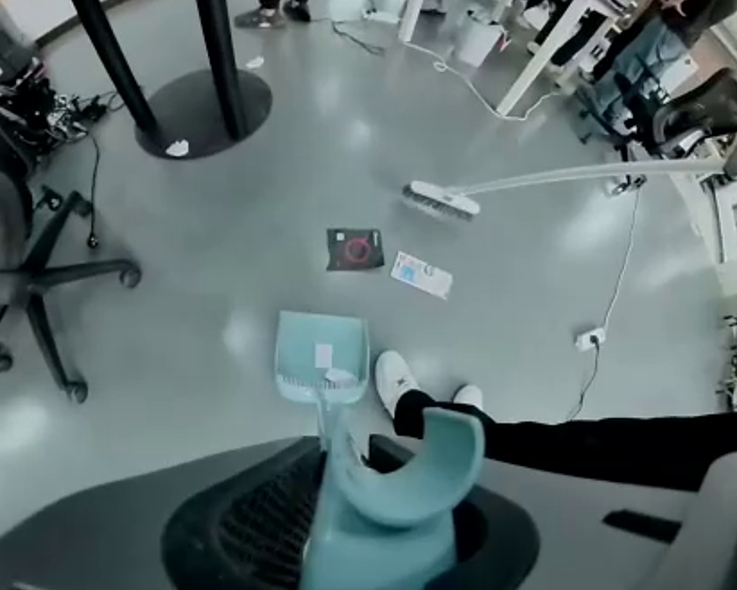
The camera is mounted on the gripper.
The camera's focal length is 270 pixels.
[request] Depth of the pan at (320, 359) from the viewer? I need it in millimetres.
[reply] That's 731 mm.
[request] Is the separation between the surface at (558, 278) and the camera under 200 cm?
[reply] yes
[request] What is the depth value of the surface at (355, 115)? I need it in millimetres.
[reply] Depth: 1033 mm.
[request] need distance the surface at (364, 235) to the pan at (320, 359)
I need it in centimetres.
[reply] About 42.6 cm, straight-line.
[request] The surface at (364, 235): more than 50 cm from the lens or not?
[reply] yes
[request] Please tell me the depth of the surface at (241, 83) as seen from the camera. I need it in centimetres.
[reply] The depth is 96.3 cm.
